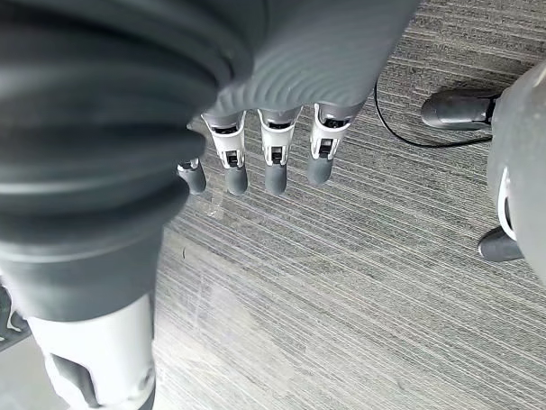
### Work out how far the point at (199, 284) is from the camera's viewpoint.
Estimated at 43.1 inches.

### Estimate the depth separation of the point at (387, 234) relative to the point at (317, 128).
The gap is 20.8 inches.

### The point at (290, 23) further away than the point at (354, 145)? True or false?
false

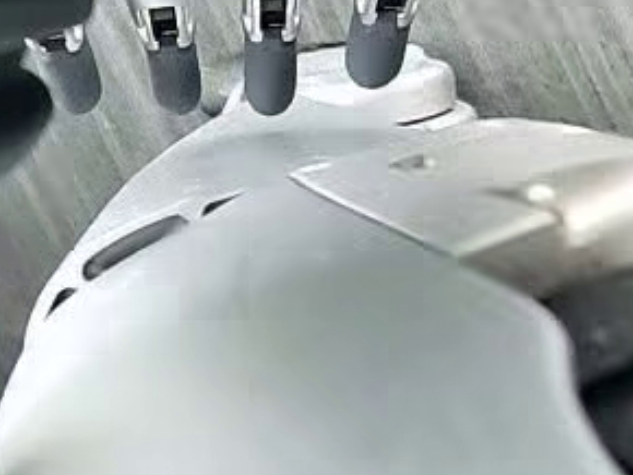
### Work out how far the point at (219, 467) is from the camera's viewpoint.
Estimated at 4.0 inches.

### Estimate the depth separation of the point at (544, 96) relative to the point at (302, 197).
The gap is 19.1 inches.

